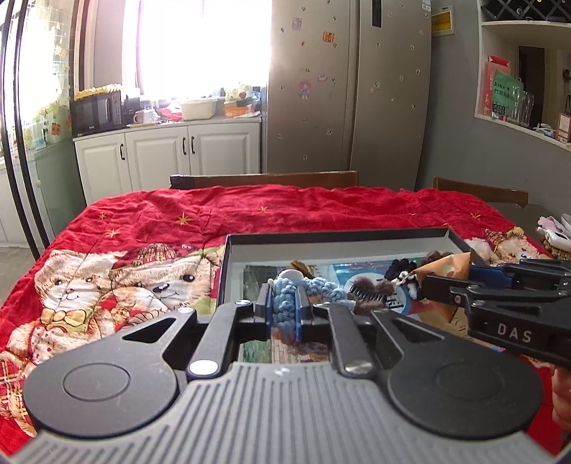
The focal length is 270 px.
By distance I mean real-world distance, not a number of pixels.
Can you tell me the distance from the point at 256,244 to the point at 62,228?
79.84 inches

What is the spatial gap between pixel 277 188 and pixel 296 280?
36.9 centimetres

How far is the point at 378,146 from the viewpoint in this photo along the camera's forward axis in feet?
4.389

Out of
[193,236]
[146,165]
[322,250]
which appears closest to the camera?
[322,250]

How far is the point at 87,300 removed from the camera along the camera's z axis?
0.790ft

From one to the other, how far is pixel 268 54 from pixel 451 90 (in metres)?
0.999

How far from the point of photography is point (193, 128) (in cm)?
151.2

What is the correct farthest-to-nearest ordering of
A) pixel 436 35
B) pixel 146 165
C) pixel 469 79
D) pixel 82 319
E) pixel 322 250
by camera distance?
pixel 146 165 → pixel 436 35 → pixel 469 79 → pixel 322 250 → pixel 82 319

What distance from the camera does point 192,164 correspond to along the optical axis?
160.9 centimetres

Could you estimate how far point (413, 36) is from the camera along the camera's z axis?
1.048 metres

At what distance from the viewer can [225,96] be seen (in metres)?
1.640

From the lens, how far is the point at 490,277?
15.8 centimetres

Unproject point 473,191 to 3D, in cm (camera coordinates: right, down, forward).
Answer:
(64.1, -12.1, 72.3)

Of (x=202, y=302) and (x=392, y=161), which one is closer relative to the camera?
(x=202, y=302)

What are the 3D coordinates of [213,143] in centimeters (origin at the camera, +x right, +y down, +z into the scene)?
(-43.5, -52.6, 157.3)

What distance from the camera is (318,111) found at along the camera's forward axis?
1.223 meters

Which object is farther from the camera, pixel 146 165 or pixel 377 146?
pixel 146 165

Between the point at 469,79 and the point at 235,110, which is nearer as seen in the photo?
the point at 469,79

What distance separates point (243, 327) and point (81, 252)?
362mm

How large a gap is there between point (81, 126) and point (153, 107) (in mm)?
567

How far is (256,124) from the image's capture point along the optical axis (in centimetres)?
154.9

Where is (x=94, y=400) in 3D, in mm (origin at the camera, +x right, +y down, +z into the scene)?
(-42, 39, 38)

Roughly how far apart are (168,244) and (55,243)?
8.57 inches
